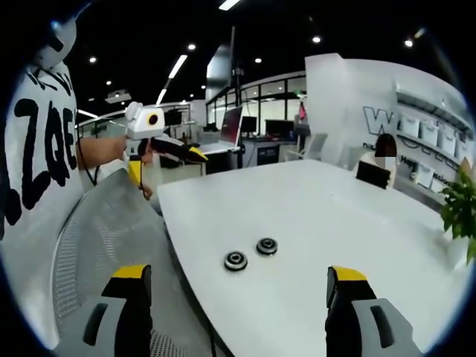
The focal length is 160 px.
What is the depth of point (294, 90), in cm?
286.8
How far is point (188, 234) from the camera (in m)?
0.355
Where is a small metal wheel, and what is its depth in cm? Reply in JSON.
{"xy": [235, 259], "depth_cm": 26.8}
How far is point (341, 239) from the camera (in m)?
0.331
